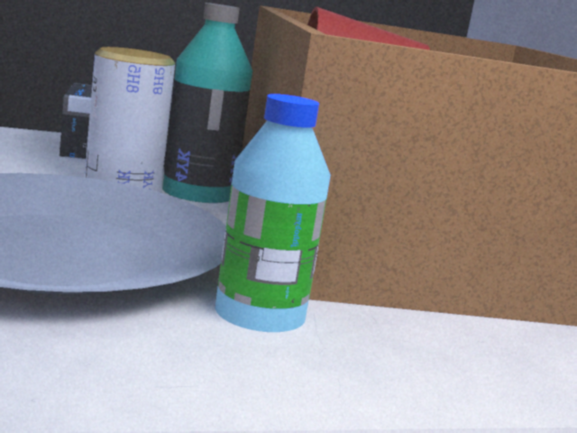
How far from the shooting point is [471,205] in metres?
0.52

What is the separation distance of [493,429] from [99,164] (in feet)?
1.31

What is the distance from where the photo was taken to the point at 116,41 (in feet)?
3.65

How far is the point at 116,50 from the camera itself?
0.66 metres

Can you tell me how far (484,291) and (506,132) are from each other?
109 millimetres

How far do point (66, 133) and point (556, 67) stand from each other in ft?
1.60

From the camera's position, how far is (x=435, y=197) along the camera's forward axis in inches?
20.17

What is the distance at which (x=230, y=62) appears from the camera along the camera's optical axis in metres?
0.68

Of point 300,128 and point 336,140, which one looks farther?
point 336,140

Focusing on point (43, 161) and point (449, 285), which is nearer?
point (449, 285)

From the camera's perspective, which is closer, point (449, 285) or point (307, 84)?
point (307, 84)

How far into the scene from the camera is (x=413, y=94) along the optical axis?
1.610 ft

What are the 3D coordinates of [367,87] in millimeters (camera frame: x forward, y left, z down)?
(486, -48, -79)

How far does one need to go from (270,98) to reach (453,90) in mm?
122

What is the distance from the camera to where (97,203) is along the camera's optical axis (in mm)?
619

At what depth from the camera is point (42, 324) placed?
1.414 ft

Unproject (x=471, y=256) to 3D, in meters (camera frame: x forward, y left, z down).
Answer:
(0.528, -0.122, 0.027)
